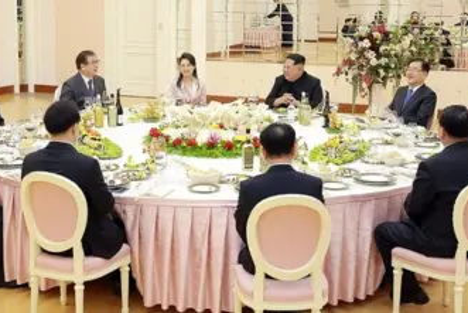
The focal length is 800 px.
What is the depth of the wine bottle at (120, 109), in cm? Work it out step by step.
Endpoints: (118, 87), (120, 125)
True size: about 31.3 cm
Size in the image = sqrt((120 - 118)^2 + (125 - 87)^2) = 38 px
Depth = focal length * true size / size in the image = 800 * 31.3 / 38 = 658.9 cm
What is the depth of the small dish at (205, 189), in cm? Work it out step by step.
Endpoints: (188, 188), (219, 188)
True size: about 17.1 cm
Size in the image = 219 - 188 = 31 px
Depth = focal length * true size / size in the image = 800 * 17.1 / 31 = 441.3 cm
